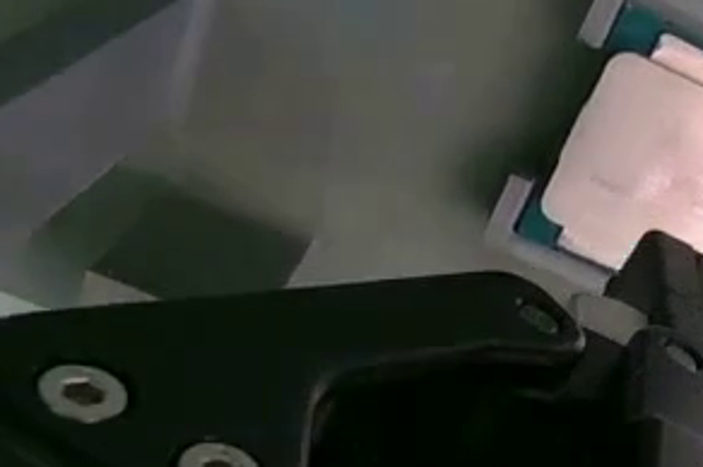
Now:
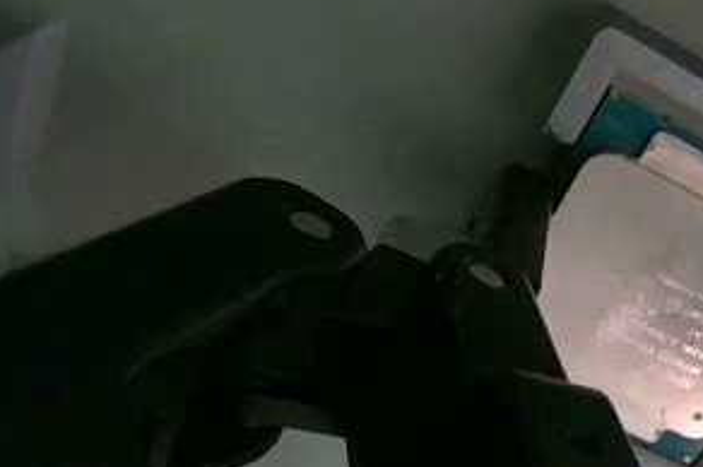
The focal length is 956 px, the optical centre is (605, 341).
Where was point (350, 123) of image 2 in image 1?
[428, 48]
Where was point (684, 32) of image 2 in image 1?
out of view
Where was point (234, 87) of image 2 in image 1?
[341, 25]
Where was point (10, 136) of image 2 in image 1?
[176, 72]
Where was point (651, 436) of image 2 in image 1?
hidden
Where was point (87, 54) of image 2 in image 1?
[231, 5]
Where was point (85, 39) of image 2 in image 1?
out of view
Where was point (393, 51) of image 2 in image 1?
out of view
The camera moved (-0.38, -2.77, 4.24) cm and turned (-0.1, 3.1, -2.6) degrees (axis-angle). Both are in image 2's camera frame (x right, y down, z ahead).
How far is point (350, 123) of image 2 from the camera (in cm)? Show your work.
Same point in image 1: (428, 48)
Lens distortion: small
Corrected for the turn = (428, 48) rotated by (0.1, -3.1, 2.6) degrees = (388, 34)
Parallax in y = 34 − 123 = -89 px
Pixels from centre = 34 − 341 = -307 px
Depth = (focal length × move down − pixels from centre × move ahead) / parallax = (956 × (-2.77) − (-307) × 4.24) / (-89) = (-2648.12 − (-1301.68)) / (-89) = -1346.44 / (-89) = 15.1 cm
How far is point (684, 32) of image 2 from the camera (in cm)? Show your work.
Same point in image 1: out of view, so can't triangulate
Depth ≈ 13.9 cm
